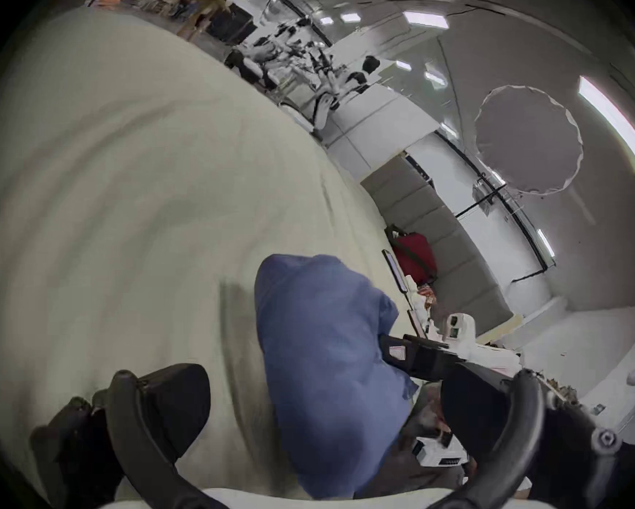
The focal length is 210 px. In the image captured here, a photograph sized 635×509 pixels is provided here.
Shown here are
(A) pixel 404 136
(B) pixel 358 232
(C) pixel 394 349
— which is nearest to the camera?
(C) pixel 394 349

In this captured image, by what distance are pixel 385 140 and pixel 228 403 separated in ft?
10.57

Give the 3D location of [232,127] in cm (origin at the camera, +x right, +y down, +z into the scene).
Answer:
(-14.9, -22.2, 30.1)

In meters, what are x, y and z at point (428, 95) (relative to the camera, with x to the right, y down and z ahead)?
(4.356, -6.531, 5.949)

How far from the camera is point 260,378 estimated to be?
0.12 metres

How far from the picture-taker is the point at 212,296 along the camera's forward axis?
0.13 meters

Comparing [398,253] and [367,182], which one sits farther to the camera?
[367,182]

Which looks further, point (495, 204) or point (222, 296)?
point (495, 204)

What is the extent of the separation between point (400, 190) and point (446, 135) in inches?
319.41

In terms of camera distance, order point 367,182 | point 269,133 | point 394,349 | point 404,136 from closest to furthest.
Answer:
point 394,349 < point 269,133 < point 367,182 < point 404,136

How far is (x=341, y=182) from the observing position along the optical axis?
2.546 feet

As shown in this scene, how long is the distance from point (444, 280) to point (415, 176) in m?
0.62

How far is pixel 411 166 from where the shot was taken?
1095mm

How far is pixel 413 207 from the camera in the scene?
3.326 feet

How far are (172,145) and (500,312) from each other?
1.08 metres

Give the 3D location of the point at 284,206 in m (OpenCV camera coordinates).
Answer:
(-0.047, -0.069, 0.290)

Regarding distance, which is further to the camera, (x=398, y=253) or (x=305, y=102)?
(x=305, y=102)

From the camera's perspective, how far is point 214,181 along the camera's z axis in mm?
193

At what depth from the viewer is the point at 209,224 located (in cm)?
16.0

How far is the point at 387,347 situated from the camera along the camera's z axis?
0.760ft

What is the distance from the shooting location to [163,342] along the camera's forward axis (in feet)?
0.28

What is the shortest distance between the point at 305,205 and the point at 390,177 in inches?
39.87

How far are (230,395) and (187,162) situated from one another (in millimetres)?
209
